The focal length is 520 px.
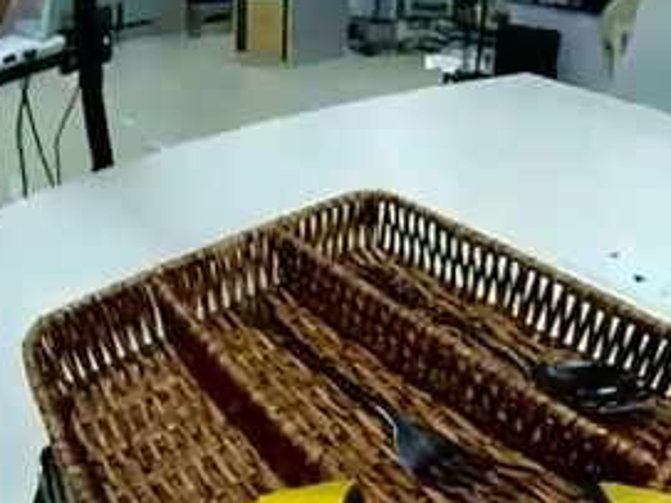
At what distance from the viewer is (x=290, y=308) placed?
0.326 meters

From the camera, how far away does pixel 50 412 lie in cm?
19.5

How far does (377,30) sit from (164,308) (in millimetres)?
5202

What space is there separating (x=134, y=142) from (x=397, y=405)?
2986 mm

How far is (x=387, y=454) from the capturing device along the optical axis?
227mm

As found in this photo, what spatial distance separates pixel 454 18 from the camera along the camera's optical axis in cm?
467.8

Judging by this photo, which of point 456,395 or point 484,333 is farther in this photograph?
point 484,333

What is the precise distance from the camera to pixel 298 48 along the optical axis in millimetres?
4576

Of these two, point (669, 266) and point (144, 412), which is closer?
point (144, 412)

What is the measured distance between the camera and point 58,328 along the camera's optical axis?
0.824 feet

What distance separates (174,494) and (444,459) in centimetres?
12.5

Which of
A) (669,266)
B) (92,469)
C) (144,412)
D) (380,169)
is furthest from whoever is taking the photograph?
(380,169)

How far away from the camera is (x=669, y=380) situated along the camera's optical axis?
0.734 ft

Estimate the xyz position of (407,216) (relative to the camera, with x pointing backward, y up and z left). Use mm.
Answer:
(-346, 23, -48)

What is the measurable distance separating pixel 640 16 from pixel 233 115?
2.719 meters

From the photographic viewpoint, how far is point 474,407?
0.761 feet

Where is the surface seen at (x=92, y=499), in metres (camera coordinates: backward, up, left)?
(-0.160, -0.085, 0.093)

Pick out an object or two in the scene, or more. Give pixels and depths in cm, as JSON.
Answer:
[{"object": "fork", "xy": [427, 447], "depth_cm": 22.6}, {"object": "dark utensil", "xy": [588, 377], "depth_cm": 23.5}]
